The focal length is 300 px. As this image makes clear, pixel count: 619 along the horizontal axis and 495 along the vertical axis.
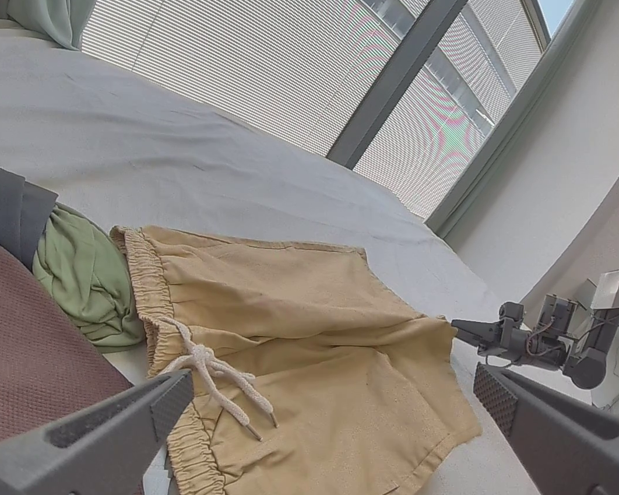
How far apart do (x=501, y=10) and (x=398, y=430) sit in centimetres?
217.2

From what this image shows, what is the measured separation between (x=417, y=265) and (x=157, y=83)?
1.030 m

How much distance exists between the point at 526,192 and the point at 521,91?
715 mm

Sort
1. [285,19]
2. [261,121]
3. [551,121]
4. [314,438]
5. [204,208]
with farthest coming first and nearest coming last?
[551,121]
[261,121]
[285,19]
[204,208]
[314,438]

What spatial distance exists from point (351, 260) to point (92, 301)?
1.456ft

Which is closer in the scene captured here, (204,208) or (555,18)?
(204,208)

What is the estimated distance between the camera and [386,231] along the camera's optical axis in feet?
3.088

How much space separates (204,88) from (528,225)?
207.6 cm

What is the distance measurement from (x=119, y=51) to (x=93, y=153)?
2.544ft

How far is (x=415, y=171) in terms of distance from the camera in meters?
1.798

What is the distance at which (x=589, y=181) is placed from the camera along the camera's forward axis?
4.726 ft

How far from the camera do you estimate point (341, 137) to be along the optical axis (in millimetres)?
1530

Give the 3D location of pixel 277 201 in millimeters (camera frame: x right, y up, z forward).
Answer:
(-70, 99, 644)

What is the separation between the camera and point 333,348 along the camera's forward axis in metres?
0.350

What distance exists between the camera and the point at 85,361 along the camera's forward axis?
18.0 centimetres

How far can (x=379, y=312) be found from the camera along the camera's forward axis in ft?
1.265

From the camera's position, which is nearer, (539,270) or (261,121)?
(261,121)

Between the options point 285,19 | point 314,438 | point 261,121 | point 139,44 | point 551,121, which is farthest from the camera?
point 551,121

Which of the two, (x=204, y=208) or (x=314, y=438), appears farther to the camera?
(x=204, y=208)

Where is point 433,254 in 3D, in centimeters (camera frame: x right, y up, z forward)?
(44.9, -3.0, 104.5)

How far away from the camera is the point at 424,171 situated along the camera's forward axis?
5.981ft

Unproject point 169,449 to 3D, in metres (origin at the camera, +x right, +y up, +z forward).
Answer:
(-0.093, -0.134, 0.170)

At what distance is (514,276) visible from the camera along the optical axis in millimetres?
1792
